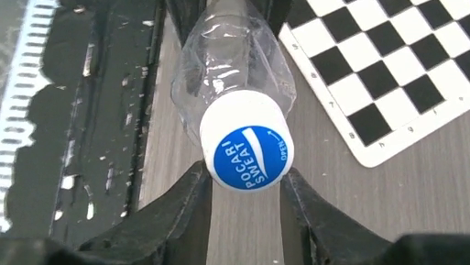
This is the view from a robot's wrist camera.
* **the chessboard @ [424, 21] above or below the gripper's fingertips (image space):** above
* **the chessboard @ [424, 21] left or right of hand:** right
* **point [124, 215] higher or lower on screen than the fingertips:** lower
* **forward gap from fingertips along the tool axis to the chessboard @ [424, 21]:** 30.1 cm
